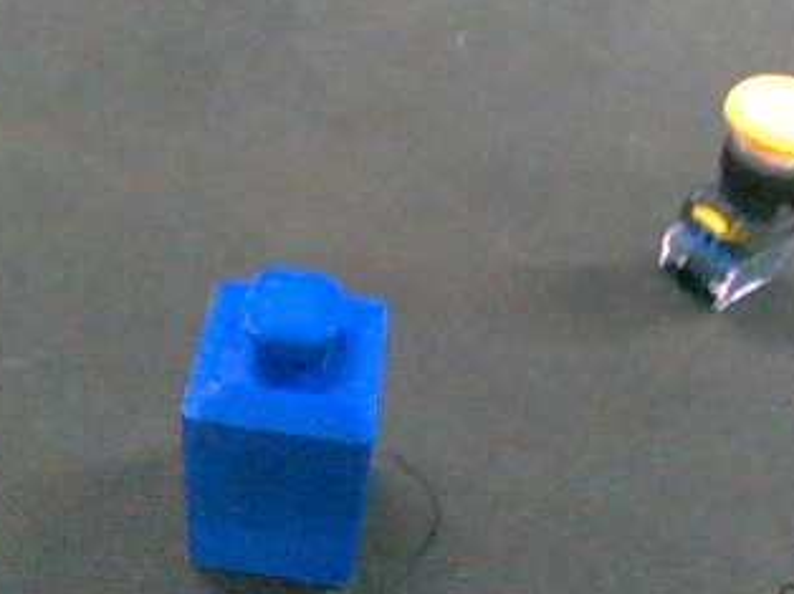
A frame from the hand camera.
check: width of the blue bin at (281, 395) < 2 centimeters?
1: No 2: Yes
1
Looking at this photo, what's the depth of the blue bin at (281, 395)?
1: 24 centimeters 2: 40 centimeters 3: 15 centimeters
1
